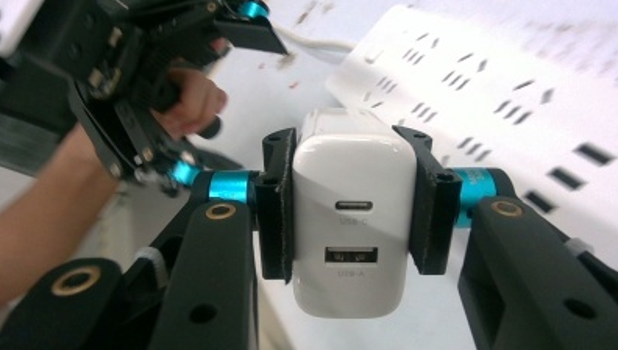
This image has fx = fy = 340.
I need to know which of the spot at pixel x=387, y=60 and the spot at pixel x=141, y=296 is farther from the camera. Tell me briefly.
The spot at pixel x=387, y=60.

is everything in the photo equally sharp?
no, the background is blurry

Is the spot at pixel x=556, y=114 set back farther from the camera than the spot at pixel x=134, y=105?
No.

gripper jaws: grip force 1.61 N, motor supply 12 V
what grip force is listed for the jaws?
1.61 N

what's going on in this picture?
a black gripper is holding a white usb charger above a white surface with a power strip on it, while a hand works another gripper at the left.

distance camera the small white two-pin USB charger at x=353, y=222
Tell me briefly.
Close to 9.7 centimetres.

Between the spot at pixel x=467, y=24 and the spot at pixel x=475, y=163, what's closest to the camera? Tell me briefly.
Going with the spot at pixel x=475, y=163.

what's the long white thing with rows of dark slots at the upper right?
it's a white power strip.

